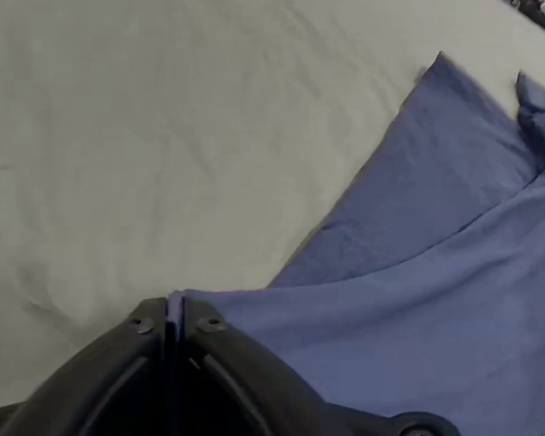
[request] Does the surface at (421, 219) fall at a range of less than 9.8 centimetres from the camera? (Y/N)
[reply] N
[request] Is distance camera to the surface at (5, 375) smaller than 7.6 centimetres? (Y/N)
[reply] N
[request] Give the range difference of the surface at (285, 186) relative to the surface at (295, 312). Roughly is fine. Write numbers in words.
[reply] Three centimetres
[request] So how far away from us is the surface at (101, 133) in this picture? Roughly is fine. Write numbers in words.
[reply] Seventeen centimetres
